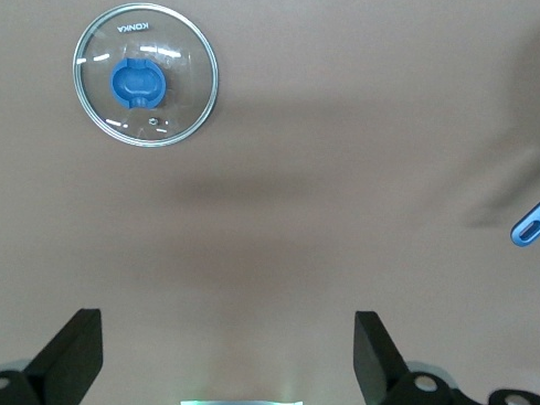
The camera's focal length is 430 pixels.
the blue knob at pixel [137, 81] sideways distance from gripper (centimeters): left by 12.8
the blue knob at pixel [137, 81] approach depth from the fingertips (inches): 13.3
